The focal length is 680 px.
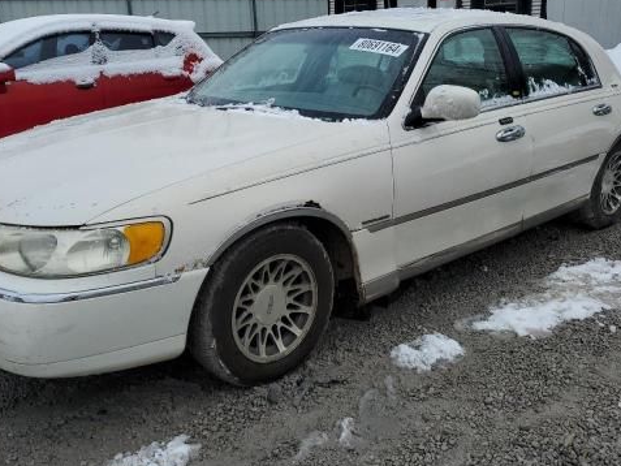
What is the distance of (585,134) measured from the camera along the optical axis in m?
4.42

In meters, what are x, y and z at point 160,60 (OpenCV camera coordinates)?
(-1.64, -1.89, 7.34)

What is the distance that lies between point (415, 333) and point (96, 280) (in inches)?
68.3

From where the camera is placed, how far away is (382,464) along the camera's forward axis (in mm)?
2527

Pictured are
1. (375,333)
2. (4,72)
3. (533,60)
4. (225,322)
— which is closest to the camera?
(225,322)

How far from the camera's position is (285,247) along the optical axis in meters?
2.86

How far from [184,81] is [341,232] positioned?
4894 millimetres

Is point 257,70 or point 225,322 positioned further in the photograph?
point 257,70

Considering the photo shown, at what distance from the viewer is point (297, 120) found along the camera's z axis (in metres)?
3.26

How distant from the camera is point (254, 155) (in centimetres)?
282

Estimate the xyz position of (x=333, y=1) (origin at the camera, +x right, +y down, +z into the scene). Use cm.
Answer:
(60, -594, 1739)

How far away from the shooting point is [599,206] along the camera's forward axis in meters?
4.86

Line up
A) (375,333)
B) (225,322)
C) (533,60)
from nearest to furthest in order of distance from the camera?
1. (225,322)
2. (375,333)
3. (533,60)

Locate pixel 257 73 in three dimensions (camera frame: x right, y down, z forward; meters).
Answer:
(-0.31, -0.93, 3.93)

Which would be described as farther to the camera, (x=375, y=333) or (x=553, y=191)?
(x=553, y=191)

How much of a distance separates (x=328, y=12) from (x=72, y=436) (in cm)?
1647

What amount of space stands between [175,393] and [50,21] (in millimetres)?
5175

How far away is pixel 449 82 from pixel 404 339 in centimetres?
135

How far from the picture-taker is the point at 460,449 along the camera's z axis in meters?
2.61

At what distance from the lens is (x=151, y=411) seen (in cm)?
283

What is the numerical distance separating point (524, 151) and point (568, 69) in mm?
923

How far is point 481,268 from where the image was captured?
14.3ft
